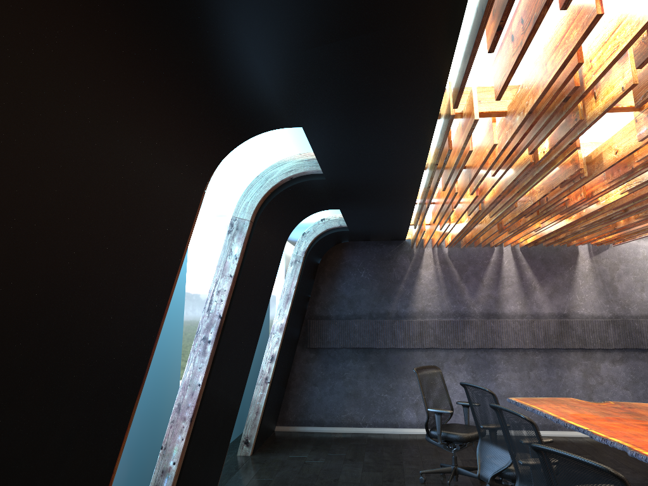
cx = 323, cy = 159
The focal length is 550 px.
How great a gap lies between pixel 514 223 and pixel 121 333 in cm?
521

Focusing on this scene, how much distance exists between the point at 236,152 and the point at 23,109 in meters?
4.26

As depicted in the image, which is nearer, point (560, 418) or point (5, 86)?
point (5, 86)

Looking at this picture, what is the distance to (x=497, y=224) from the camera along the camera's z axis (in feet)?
24.4

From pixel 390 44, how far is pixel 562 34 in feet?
2.46

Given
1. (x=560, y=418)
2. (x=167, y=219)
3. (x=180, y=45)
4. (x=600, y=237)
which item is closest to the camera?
(x=180, y=45)

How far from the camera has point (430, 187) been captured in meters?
5.31

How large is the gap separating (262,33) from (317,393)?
8005 mm

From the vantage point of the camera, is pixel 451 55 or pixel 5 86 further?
pixel 451 55

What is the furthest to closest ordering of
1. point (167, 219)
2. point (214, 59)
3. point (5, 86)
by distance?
point (167, 219) → point (214, 59) → point (5, 86)

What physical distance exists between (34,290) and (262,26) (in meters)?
1.40

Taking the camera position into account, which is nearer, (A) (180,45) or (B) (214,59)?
(A) (180,45)

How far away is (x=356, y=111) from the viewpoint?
11.1 feet

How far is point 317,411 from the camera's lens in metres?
9.07

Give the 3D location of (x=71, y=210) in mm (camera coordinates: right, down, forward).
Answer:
(-1027, 206, 2261)

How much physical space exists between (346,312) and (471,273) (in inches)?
87.1

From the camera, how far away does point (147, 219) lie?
2929 mm

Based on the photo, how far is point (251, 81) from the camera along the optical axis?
293 cm

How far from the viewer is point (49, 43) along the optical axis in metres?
1.89

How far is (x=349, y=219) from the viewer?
7.29 meters

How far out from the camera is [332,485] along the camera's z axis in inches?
244

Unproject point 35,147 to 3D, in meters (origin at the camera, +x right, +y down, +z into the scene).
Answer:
(-1.02, -0.04, 1.97)

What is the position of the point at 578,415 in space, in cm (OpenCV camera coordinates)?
(264, 266, 577)
